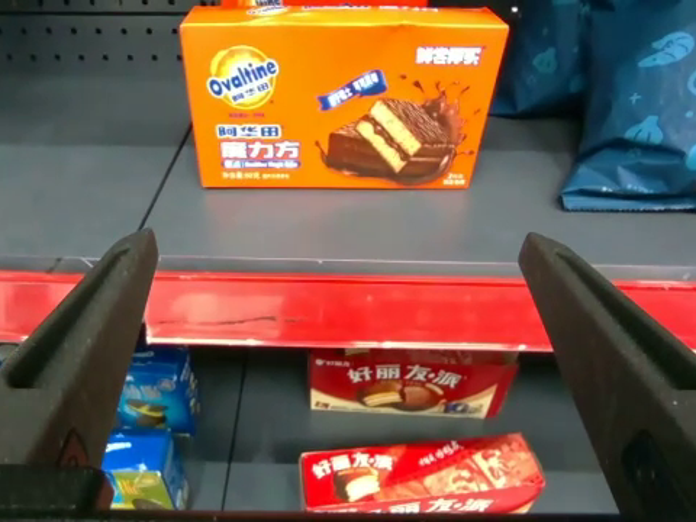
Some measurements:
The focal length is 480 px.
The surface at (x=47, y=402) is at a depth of 6.9 cm.
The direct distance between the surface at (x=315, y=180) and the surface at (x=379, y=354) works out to 30.8 cm.
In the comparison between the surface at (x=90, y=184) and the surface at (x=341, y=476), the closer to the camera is the surface at (x=90, y=184).
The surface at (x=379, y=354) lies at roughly 57.2 cm from the camera.
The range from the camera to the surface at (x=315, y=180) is 31.9 cm.
